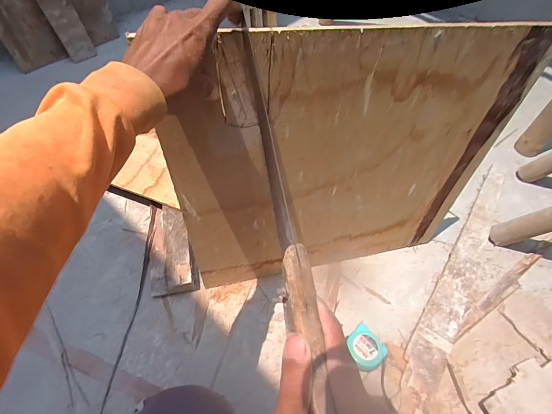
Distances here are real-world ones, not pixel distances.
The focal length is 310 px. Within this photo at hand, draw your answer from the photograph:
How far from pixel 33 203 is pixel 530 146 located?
1.40 metres

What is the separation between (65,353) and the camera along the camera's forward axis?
62.2cm

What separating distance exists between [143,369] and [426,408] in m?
0.56

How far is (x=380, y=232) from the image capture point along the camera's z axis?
740mm

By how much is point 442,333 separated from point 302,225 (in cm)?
38.4

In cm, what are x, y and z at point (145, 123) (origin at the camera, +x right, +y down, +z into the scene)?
(-11.0, -7.1, 25.8)

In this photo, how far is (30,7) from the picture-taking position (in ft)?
3.40

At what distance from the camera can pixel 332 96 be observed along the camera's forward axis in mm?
432

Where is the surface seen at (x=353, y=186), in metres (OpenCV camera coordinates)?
(0.146, -0.039, 0.595)

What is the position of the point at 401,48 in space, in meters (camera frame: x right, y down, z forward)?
(0.163, -0.207, 0.411)

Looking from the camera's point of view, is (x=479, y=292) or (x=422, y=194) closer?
(x=422, y=194)

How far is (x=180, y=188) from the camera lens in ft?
1.58

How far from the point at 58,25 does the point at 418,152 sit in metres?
1.28

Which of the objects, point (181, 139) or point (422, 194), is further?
point (422, 194)

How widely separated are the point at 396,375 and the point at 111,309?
2.055ft

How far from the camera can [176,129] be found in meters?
0.40

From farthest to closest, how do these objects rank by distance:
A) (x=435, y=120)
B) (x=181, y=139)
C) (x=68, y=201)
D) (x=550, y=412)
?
1. (x=550, y=412)
2. (x=435, y=120)
3. (x=181, y=139)
4. (x=68, y=201)

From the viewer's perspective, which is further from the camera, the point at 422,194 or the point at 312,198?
the point at 422,194

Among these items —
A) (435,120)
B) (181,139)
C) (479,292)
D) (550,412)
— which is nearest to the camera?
(181,139)

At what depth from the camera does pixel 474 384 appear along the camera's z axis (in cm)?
64.3

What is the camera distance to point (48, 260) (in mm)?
198

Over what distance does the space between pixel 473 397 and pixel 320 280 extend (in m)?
0.37

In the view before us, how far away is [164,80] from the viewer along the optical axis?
0.880 ft
